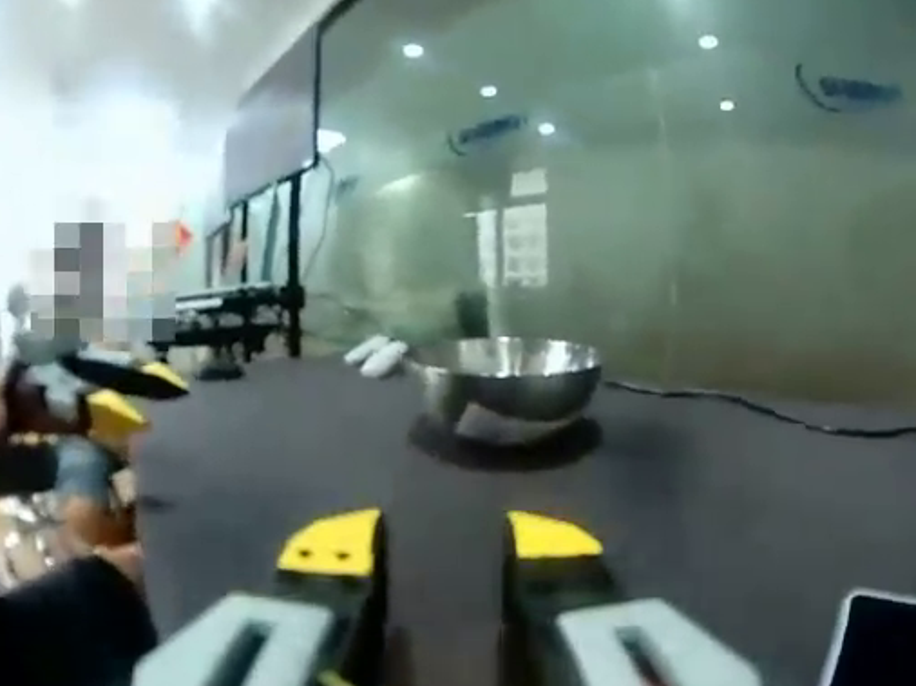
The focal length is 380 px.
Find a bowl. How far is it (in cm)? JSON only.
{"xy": [509, 379], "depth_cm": 28.2}
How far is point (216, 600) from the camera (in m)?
0.140
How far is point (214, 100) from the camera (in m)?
2.254
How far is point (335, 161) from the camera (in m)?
1.279
